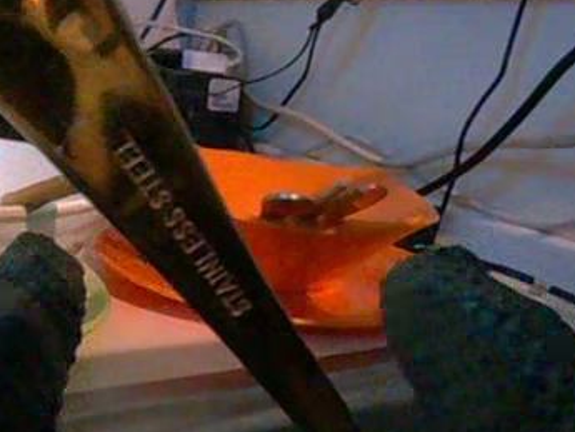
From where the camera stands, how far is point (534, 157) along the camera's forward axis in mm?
481

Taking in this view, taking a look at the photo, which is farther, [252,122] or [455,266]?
[252,122]

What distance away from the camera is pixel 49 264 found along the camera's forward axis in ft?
0.308

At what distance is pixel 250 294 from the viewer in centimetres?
9.2

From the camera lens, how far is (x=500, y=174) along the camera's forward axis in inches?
19.68

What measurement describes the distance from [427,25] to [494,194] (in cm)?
14.6

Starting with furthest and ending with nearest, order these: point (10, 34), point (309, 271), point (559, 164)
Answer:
1. point (559, 164)
2. point (309, 271)
3. point (10, 34)

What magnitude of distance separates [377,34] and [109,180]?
1.805 ft

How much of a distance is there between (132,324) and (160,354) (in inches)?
1.07

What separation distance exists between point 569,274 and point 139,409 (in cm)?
31.4

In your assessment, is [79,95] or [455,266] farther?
[455,266]

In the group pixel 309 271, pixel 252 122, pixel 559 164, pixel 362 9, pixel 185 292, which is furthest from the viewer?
pixel 252 122

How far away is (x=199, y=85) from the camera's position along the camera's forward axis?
68.9 cm

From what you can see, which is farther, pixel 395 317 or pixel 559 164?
pixel 559 164

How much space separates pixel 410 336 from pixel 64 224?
188 mm

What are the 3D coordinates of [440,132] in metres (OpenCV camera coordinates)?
(0.115, -0.064, 0.535)

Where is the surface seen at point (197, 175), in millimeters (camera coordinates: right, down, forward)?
(-11, -5, 80)

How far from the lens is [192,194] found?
0.081 metres

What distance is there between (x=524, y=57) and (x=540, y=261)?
0.138 metres

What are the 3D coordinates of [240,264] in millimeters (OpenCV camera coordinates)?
(-6, 6, 89)

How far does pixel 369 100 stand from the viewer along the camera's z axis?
602mm

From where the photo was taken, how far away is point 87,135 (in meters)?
0.072

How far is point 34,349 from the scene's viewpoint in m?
0.077
